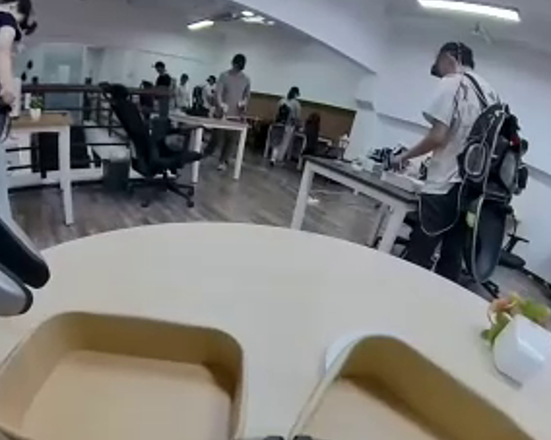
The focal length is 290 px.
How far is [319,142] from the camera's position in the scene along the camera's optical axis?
18.467 feet

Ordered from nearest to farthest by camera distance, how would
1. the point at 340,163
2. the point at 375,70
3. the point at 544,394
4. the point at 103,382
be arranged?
the point at 103,382
the point at 544,394
the point at 340,163
the point at 375,70

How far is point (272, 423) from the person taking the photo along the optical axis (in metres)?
0.203

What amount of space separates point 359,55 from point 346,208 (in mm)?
2755

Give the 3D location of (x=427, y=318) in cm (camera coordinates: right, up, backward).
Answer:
(24.8, -15.1, -41.6)

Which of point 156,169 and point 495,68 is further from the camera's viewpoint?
point 495,68

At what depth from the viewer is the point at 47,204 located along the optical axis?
2302 millimetres

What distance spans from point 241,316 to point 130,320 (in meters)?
0.145

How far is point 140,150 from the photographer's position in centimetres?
251.6

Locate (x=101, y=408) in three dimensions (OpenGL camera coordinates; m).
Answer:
(-0.135, -0.133, -0.172)

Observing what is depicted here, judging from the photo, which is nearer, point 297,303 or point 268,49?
point 297,303

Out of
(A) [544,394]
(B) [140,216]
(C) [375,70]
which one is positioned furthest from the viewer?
(C) [375,70]

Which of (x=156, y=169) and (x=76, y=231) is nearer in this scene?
(x=76, y=231)

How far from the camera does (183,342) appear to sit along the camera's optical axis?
0.224 metres

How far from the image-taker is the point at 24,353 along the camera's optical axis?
0.164 meters

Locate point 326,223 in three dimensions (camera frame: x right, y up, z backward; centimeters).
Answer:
(56.8, -3.3, -324.5)

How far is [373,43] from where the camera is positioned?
4762mm

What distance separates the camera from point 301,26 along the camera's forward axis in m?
3.984

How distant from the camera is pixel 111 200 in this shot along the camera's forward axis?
262.6 cm

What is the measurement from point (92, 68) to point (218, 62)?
2.318 metres

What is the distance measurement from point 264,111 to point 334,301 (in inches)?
228.16

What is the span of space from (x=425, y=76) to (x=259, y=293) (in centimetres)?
536.6

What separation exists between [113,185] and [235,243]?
2.790m
